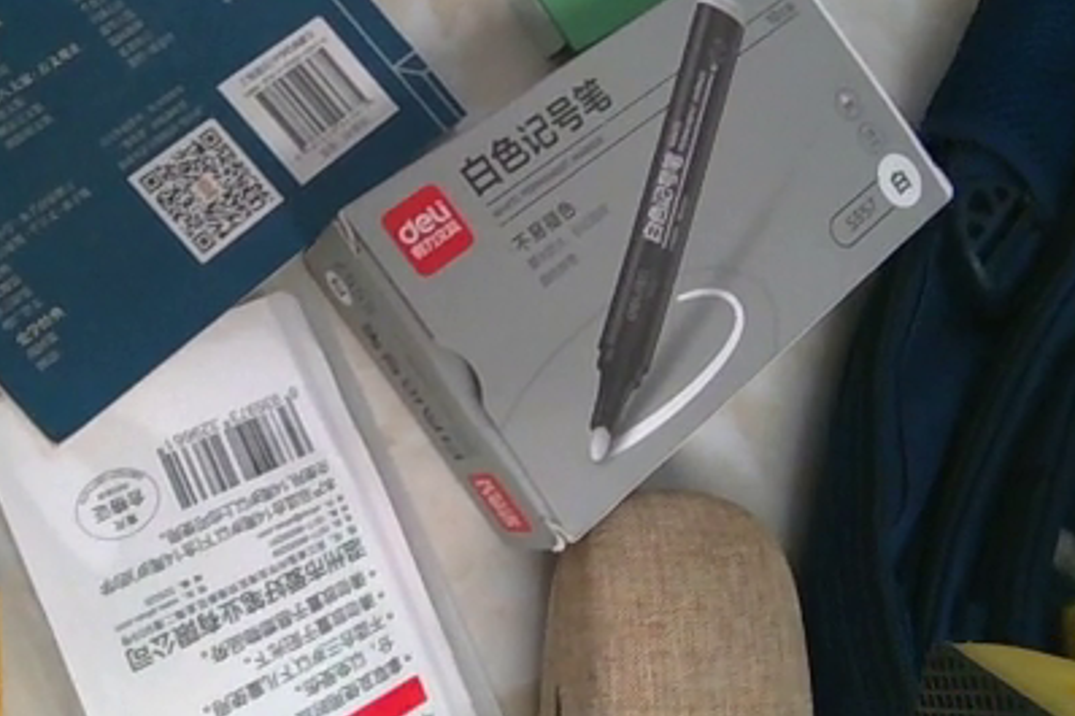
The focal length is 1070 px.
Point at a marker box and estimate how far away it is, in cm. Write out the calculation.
Position in the image: (476, 268)
Edges: (530, 89), (742, 382)
Apparent span = √((742 - 530)² + (382 - 89)²) = 362 px
True span ≈ 8.2 cm
Distance = focal length · true span / apparent span = 1070 · 8.2 / 362 = 24.2 cm
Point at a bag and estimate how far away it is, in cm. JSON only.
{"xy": [1054, 387], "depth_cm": 27.4}
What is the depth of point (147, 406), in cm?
23.0
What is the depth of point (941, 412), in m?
0.272
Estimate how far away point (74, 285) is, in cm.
22.5
